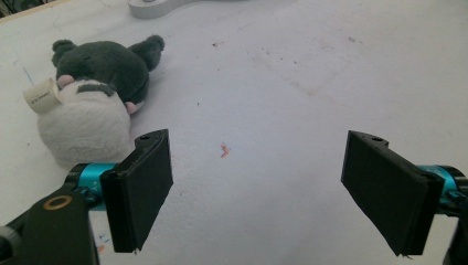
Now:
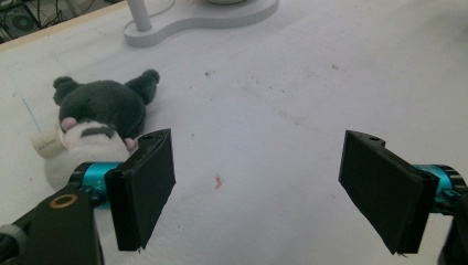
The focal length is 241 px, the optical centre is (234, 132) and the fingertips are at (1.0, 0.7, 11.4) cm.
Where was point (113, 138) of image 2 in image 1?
[112, 97]
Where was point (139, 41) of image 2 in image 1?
[144, 12]
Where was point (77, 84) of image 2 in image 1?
[77, 46]
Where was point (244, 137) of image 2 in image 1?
[253, 107]
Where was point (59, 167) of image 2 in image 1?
[53, 122]
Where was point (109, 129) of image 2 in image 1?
[108, 88]
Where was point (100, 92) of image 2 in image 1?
[100, 51]
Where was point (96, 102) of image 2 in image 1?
[95, 60]
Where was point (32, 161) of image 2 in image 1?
[30, 127]
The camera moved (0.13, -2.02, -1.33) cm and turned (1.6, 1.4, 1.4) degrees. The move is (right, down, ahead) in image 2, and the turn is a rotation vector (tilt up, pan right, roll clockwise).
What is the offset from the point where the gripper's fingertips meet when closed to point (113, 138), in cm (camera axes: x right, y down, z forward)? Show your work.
Same point in image 1: (112, 97)
Lens distortion: small
With the camera's turn undone = (112, 97) rotated by (-1.6, -1.4, -1.4) degrees = (104, 107)
Disparity in y = 107 - 138 = -31 px
Pixels from centre = 107 - 132 = -25 px
Depth = (focal length * move down - pixels from centre * move ahead) / disparity = (241 * (-2.02) - (-25) * (-1.33)) / (-31) = (-486.82 - 33.25) / (-31) = -520.07 / (-31) = 16.8 cm
Right of the camera = (x - centre x) * depth / focal length = (113 - 234) * 16.8 / 241 = -8.4 cm
Down from the camera = (y - centre y) * depth / focal length = (138 - 132) * 16.8 / 241 = 0.4 cm
From the fingertips = (right, down, depth) - fingertips = (-8.4, 0.4, 16.8) - (1.0, 0.7, 11.4) = (-9.4, -0.3, 5.4) cm
Would closing now pinch that exact spot? no
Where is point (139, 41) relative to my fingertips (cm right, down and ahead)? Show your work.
Same point in image 1: (144, 12)
Lens distortion: small
With the camera's turn undone = (144, 12) rotated by (-1.6, -1.4, -1.4) degrees = (136, 21)
Disparity in y = 21 - 41 = -20 px
Pixels from centre = 21 - 132 = -111 px
Depth = (focal length * move down - pixels from centre * move ahead) / disparity = (241 * (-2.02) - (-111) * (-1.33)) / (-20) = (-486.82 - 147.63) / (-20) = -634.45 / (-20) = 31.7 cm
Right of the camera: about -12.6 cm
Down from the camera: about -12.2 cm
From the fingertips = (right, down, depth) - fingertips = (-12.6, -12.2, 31.7) - (1.0, 0.7, 11.4) = (-13.6, -12.9, 20.3) cm
Would closing now pinch that exact spot? no
